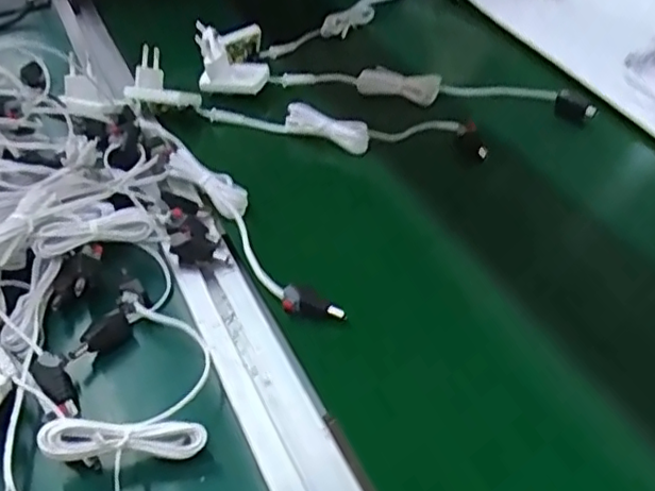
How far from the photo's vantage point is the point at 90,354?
389mm

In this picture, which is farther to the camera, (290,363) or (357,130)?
(357,130)

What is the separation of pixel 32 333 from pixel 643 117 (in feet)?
1.679

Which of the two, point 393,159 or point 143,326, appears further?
point 393,159

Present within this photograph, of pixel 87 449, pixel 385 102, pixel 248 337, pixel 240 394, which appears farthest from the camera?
pixel 385 102

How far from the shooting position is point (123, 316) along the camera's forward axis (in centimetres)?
40.6

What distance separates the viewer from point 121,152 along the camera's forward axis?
51.6 centimetres

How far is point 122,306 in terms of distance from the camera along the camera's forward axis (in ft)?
1.332

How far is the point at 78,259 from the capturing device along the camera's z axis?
42.1 cm

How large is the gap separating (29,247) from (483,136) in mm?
353

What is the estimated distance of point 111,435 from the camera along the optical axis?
0.325m

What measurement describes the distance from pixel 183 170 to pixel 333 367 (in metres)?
0.193

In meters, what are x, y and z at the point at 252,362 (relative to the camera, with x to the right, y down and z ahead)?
(-0.045, 0.070, 0.395)

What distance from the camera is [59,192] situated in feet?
1.500

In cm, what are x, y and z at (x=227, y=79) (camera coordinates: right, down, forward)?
(-9.3, -15.4, 61.6)

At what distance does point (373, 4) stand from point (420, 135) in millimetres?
251

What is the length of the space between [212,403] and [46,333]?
0.417 feet

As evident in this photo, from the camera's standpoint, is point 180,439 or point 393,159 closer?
point 180,439

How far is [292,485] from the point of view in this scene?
330 millimetres

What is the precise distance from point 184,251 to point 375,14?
446 mm

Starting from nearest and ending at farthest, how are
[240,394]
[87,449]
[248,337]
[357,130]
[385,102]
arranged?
[87,449]
[240,394]
[248,337]
[357,130]
[385,102]

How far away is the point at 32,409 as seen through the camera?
1.246ft

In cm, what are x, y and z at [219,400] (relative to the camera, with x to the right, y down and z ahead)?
(-6.0, 8.7, 37.2)
